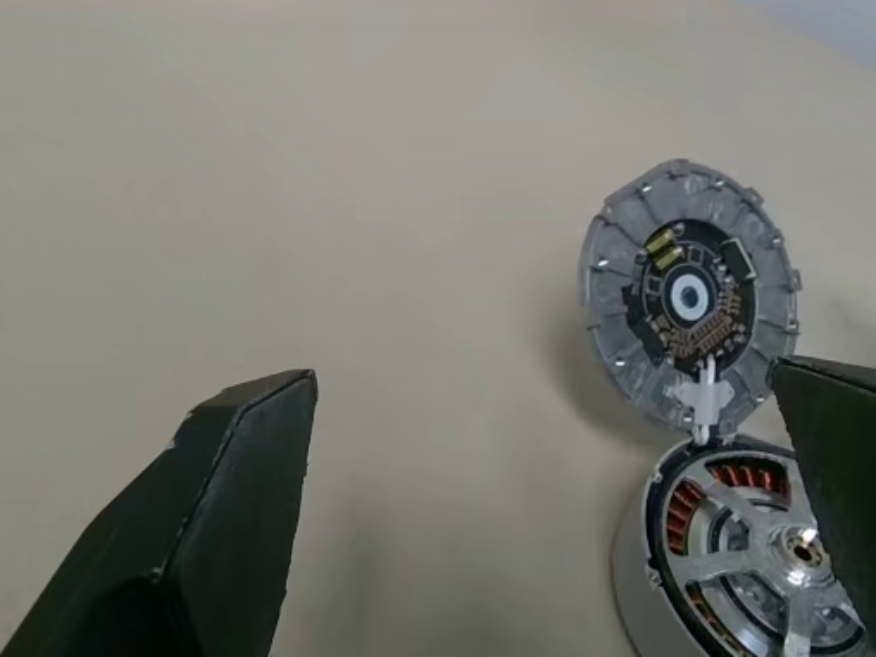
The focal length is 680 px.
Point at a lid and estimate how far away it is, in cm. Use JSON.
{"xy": [690, 280], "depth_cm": 21.3}
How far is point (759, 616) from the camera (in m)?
0.169
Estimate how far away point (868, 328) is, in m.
0.317
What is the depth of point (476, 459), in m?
0.209
